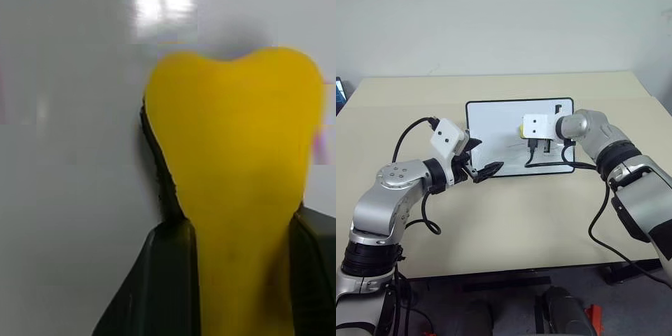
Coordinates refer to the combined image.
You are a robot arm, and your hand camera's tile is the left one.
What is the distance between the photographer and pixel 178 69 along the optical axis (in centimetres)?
9.3

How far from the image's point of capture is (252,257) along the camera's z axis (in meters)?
0.093

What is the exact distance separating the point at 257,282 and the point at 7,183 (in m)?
0.060

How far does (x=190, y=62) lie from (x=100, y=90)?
0.028 meters

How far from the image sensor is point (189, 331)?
0.064 meters

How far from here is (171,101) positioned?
0.304ft

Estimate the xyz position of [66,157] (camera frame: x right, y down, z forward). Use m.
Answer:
(-0.023, -0.002, 0.114)

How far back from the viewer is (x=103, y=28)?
113 millimetres

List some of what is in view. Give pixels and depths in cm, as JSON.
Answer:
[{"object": "eraser", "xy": [233, 152], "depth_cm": 9.2}]

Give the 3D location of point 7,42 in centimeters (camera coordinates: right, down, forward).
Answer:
(-3.5, -2.8, 11.1)

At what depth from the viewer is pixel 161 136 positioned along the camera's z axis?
9.3 cm

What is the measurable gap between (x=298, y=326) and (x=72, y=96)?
0.068 meters

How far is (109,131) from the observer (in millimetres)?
114

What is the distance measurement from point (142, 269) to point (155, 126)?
0.029 meters

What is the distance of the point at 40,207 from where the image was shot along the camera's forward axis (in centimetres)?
11.5
